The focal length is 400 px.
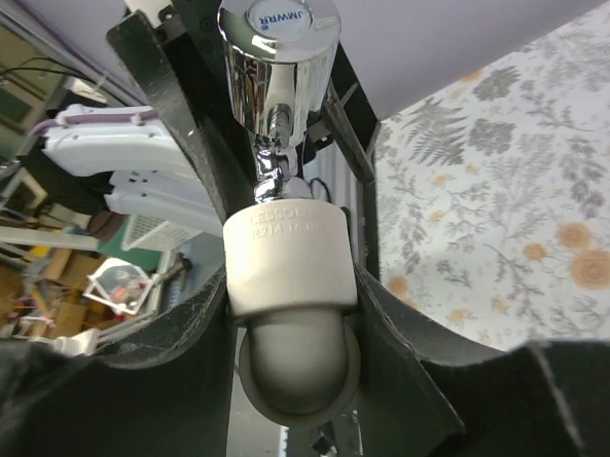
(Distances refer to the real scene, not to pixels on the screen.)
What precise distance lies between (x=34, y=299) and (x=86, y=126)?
3.42 m

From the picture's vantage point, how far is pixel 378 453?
82 millimetres

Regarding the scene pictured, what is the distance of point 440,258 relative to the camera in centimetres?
50.0

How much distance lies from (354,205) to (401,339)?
57.1 cm

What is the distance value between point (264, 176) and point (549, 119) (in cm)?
49.1

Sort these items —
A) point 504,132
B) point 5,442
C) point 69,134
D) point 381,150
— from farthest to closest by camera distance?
point 381,150, point 504,132, point 69,134, point 5,442

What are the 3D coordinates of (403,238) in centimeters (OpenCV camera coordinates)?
(13.4, 1.4, 55.0)

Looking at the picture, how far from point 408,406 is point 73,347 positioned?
112.9 centimetres

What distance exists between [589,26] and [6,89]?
4.45 meters

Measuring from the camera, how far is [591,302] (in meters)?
0.37

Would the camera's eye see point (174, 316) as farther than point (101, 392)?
Yes

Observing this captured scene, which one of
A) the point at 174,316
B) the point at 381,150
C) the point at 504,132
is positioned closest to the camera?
the point at 174,316

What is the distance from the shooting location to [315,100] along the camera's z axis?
0.363 ft

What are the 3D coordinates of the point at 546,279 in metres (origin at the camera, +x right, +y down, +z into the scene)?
(0.245, 0.052, 0.409)

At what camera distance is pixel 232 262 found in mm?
110

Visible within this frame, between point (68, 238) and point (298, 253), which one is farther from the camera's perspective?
point (68, 238)

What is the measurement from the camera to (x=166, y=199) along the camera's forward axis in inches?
19.11

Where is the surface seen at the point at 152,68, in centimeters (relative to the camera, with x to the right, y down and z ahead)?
(-6.7, -7.0, 17.3)

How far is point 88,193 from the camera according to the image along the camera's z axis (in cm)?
45.5

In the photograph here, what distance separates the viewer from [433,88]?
2.292 feet

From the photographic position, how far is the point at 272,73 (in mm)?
98

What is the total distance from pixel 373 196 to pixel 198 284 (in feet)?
1.42

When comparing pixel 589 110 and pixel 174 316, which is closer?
pixel 174 316
